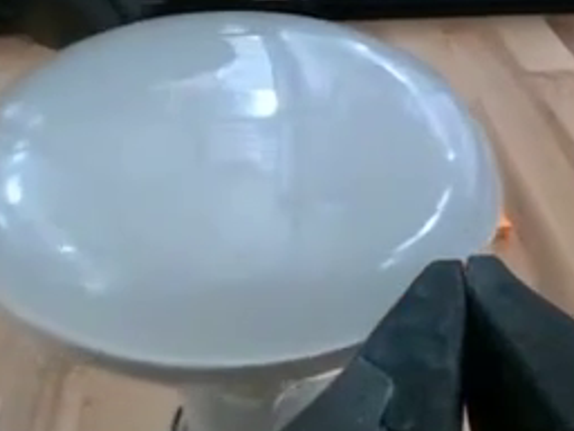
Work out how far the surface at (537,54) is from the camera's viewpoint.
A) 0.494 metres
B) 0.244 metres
A
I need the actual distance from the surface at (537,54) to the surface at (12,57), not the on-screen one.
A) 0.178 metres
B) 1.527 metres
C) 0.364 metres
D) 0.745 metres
C
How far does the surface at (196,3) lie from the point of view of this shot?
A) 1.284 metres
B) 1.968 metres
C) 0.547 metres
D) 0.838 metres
C
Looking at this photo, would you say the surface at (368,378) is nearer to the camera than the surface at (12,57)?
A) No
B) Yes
B
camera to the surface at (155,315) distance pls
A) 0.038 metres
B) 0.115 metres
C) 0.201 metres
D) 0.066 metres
B
